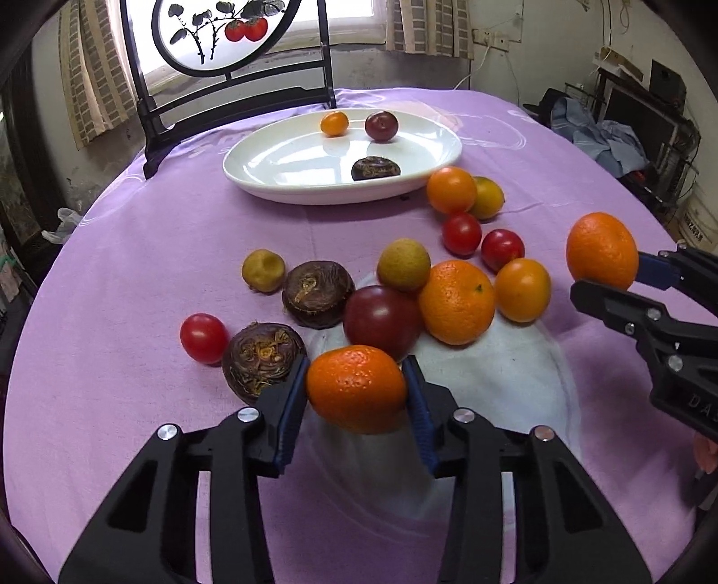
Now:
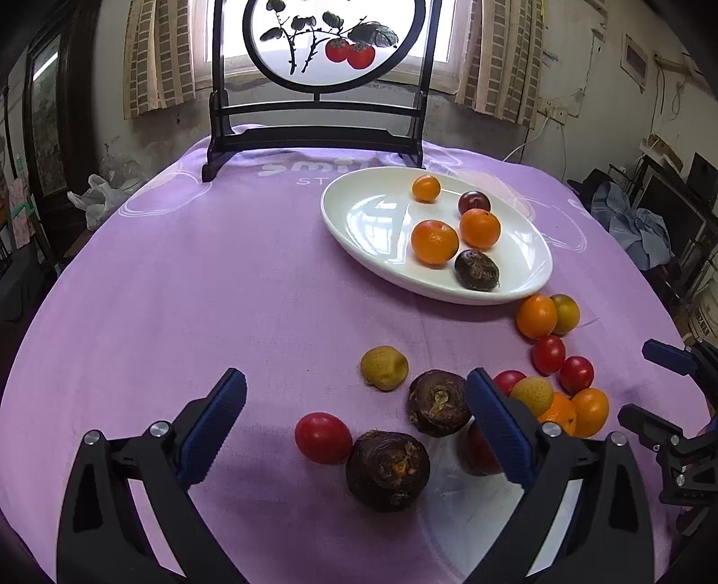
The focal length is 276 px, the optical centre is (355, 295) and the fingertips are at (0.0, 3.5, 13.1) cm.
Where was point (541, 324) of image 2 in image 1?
[442, 199]
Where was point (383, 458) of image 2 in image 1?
[248, 342]
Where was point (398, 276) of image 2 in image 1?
[282, 191]
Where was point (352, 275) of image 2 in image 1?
[252, 209]
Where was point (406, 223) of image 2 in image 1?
[313, 156]
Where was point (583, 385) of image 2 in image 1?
[509, 258]
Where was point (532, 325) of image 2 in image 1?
[435, 204]
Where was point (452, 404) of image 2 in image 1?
[319, 287]
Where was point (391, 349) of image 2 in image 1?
[265, 251]
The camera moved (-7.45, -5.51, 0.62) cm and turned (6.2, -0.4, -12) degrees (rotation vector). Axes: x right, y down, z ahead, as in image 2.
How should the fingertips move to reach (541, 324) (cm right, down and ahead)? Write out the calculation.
In image 1: (442, 199)
Lens distortion: too large to triangulate
Estimated depth: about 18.3 cm
Right of the camera: about 14.8 cm
Down from the camera: about 2.3 cm
Offset = (right, down, depth) - fingertips = (14.8, 2.3, 18.3) - (0.0, 3.5, 13.1) = (14.8, -1.2, 5.2) cm
If I closed now, would that point be between the fingertips? no
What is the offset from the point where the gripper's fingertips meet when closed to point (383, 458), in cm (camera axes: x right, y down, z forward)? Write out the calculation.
In image 1: (248, 342)
Lens distortion: too large to triangulate
Estimated depth: about 11.7 cm
Right of the camera: about 1.4 cm
Down from the camera: about 7.9 cm
Offset = (right, down, depth) - fingertips = (1.4, 7.9, 11.7) - (0.0, 3.5, 13.1) = (1.4, 4.4, -1.4) cm
If I closed now, would that point be between the fingertips? no
